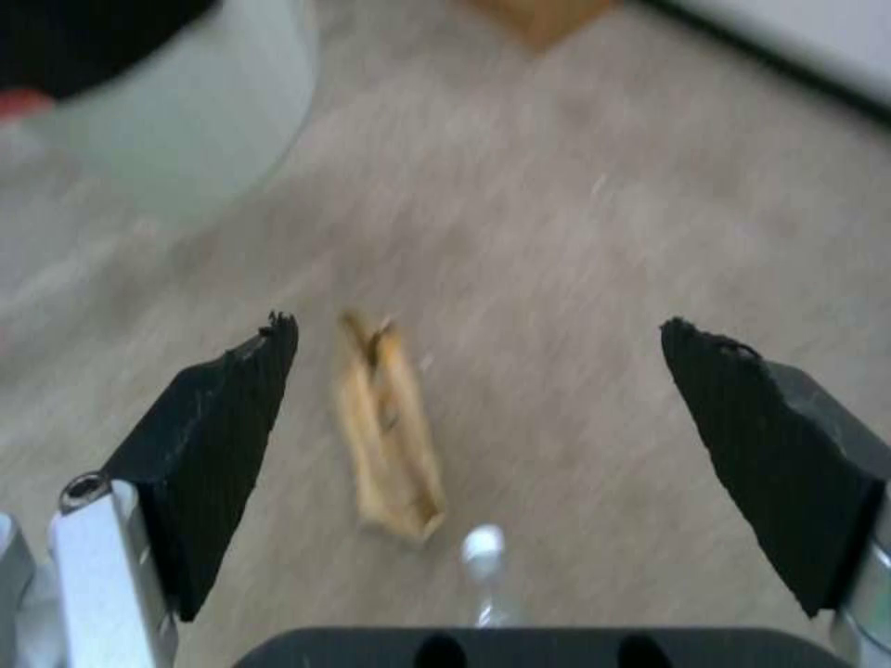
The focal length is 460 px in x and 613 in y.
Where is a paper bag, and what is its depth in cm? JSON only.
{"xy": [388, 434], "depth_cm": 43.1}
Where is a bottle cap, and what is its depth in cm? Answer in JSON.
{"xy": [484, 546], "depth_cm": 41.9}
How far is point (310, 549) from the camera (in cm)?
40.8
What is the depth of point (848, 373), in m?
0.56
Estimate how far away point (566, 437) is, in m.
0.49
